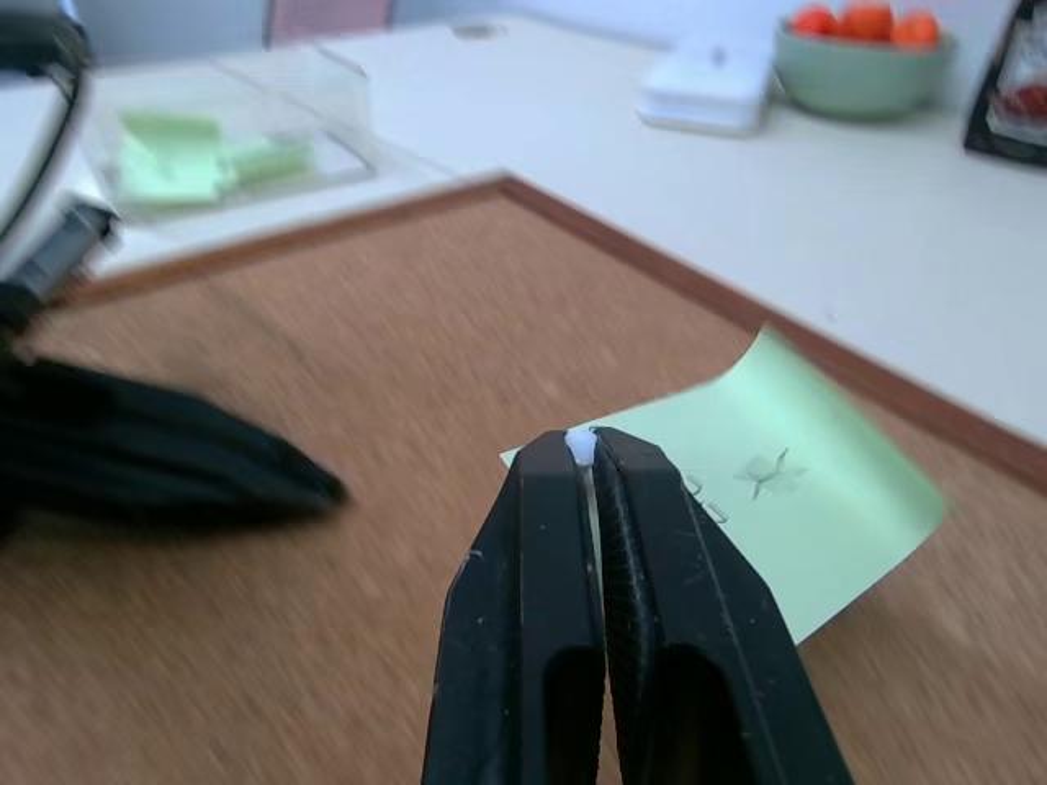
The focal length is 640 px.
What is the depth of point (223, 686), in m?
0.125
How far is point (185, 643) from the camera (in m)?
0.131
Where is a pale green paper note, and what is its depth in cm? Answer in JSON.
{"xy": [808, 489], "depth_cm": 13.7}
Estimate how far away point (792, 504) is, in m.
0.134
